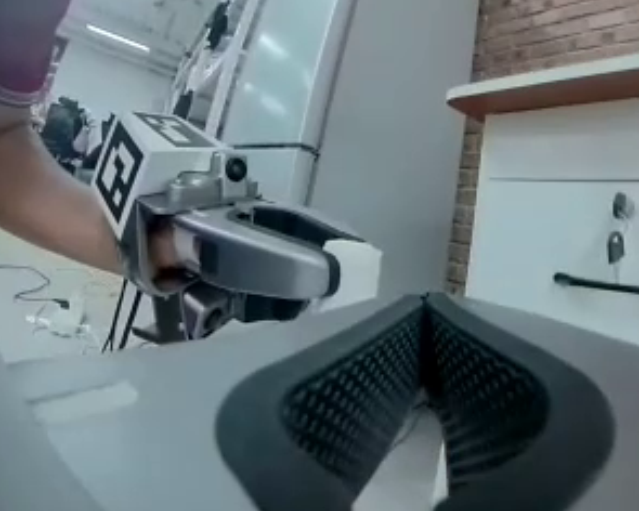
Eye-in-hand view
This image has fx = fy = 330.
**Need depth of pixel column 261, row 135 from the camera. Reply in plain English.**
I'd say 0.733 m.

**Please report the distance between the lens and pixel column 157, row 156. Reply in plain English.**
Approximately 0.203 m.

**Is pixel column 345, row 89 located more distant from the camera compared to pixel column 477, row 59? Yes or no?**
no

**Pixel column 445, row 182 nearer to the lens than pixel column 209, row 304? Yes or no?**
no

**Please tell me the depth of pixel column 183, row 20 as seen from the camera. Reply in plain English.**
Pixel column 183, row 20 sits about 4.507 m away.

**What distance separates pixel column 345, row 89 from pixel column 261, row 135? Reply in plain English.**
That's roughly 0.228 m.

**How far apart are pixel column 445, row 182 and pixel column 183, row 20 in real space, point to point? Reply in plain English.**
My estimate is 5.647 m.

